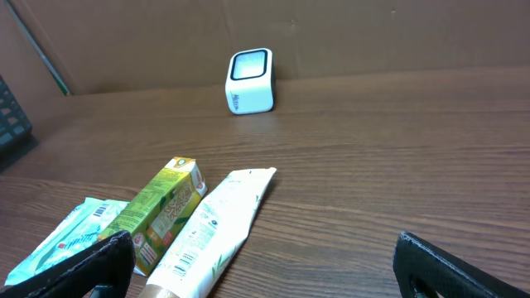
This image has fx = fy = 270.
### Imagine looking back at the camera from the far side of the scene. Would the tube at pixel (212, 236) be on your left or right compared to the teal packet at pixel (72, 237)?
left

### Suppose the picture is spun 180°: on which side of the teal packet at pixel (72, 237) does the tube at pixel (212, 236) land, left or right?
left

